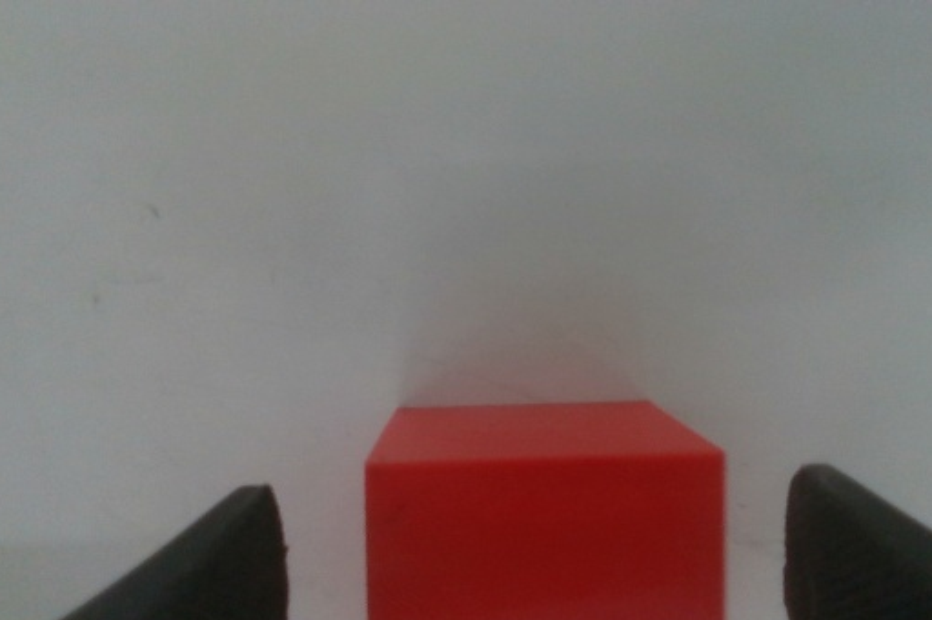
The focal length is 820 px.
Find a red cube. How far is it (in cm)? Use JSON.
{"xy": [545, 506], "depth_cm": 12.4}
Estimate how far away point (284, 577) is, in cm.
11.9
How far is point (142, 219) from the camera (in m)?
0.168
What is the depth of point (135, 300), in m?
0.168
